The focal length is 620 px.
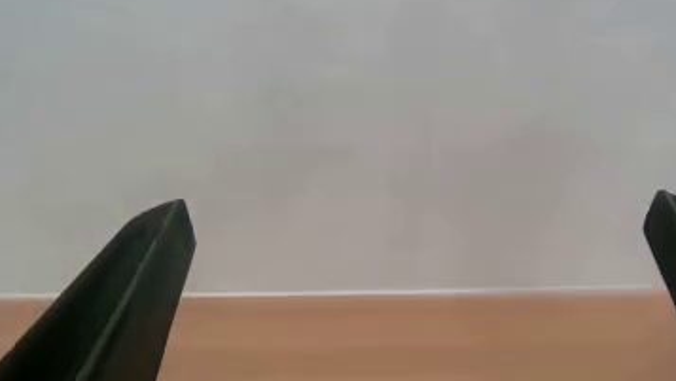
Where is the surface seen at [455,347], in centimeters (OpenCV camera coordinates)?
(14.7, 19.7, 75.3)

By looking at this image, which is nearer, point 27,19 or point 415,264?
point 27,19

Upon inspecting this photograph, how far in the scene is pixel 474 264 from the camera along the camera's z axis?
806 mm

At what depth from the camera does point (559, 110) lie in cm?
69.9

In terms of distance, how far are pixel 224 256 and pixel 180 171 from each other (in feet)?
0.418

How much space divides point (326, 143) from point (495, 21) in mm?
224

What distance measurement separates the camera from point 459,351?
0.746m

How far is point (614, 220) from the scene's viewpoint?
77.5 centimetres

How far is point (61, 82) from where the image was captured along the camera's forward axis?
672mm

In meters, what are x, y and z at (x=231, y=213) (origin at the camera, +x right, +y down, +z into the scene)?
(-0.127, 0.028, 0.754)

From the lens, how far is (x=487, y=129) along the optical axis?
0.709 meters

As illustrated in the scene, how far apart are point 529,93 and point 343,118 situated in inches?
8.27

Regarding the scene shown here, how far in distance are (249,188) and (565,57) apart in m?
0.387

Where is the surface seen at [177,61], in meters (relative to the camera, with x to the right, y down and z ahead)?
(-0.166, -0.133, 0.664)

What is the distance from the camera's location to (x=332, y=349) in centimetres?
73.2

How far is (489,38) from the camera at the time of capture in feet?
2.164

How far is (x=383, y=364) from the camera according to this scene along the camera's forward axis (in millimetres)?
714

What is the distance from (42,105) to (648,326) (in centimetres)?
80.0

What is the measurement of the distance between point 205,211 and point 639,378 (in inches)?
22.26
